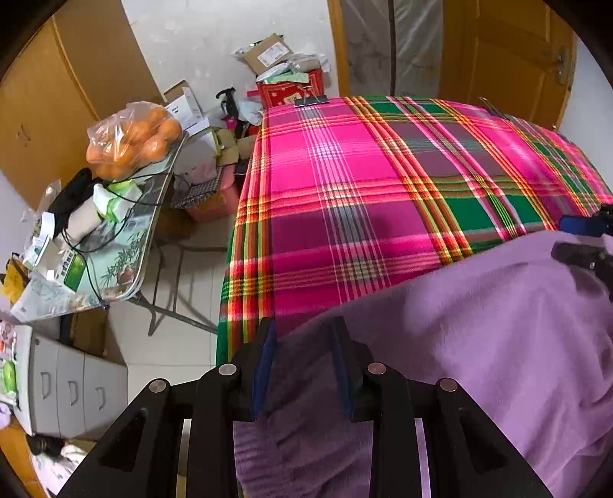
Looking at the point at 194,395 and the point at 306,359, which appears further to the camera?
the point at 306,359

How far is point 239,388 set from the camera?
2.86 inches

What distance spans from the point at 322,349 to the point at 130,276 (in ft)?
1.31

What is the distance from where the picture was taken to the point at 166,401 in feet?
0.19

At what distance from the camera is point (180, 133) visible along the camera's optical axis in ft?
1.84

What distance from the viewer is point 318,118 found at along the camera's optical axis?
257 mm

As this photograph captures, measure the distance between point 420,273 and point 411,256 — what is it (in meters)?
0.01

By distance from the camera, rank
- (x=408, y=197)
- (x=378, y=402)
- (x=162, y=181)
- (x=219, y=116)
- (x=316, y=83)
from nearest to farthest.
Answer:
(x=378, y=402)
(x=408, y=197)
(x=162, y=181)
(x=316, y=83)
(x=219, y=116)

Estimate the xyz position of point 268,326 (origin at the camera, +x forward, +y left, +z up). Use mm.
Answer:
(110, 18, -30)

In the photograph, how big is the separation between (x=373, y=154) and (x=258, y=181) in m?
0.11

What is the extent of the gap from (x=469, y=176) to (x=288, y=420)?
9.72 inches

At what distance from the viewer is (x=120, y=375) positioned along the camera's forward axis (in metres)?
0.77

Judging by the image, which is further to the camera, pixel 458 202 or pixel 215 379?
pixel 458 202

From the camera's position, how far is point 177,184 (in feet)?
3.21

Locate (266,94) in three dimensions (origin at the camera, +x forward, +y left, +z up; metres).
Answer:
(0.838, 0.172, 0.747)

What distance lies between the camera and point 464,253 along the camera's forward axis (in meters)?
0.14

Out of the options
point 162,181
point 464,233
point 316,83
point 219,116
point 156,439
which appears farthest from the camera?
point 219,116

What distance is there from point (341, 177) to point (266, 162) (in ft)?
0.26

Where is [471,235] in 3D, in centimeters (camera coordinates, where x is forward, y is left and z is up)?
(14.6, -12.6, 2.1)

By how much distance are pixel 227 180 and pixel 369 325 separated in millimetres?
1069

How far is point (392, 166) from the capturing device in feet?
0.63

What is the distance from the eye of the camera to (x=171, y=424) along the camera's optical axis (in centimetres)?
5.4

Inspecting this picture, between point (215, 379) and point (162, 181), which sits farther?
point (162, 181)
